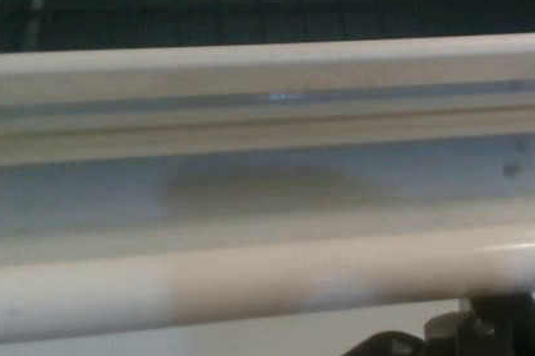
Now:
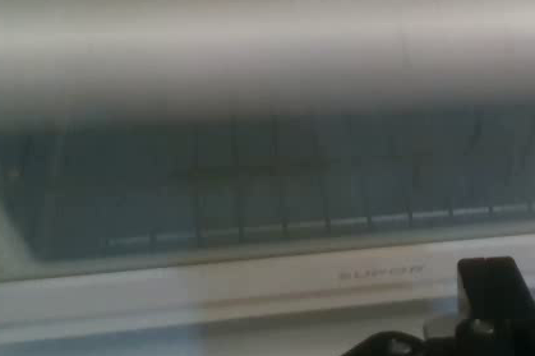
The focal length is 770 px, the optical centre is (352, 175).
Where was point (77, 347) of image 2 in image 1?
[57, 180]
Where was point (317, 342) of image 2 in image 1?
[294, 182]
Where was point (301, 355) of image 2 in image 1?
[278, 193]
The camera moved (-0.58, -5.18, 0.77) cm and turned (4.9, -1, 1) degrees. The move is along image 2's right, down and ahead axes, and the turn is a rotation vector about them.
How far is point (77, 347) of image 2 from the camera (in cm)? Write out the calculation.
Match in image 1: (57, 180)
Lens distortion: small
Corrected for the turn = (57, 180) rotated by (-4.9, 1, -1) degrees = (72, 251)
Parallax in y = 251 - 347 = -96 px
Pixels from centre = 251 - 175 = 76 px
Depth = (focal length * move down - pixels from centre * move ahead) / parallax = (770 * (-5.18) - 76 * 0.77) / (-96) = (-3988.6 - 58.52) / (-96) = -4047.12 / (-96) = 42.2 cm
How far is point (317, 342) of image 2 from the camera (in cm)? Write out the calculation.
Match in image 1: (294, 182)
Lens distortion: small
Corrected for the turn = (294, 182) rotated by (-4.9, 1, -1) degrees = (308, 249)
Parallax in y = 249 - 342 = -93 px
Pixels from centre = 249 - 175 = 74 px
Depth = (focal length * move down - pixels from centre * move ahead) / parallax = (770 * (-5.18) - 74 * 0.77) / (-93) = (-3988.6 - 56.98) / (-93) = -4045.58 / (-93) = 43.5 cm
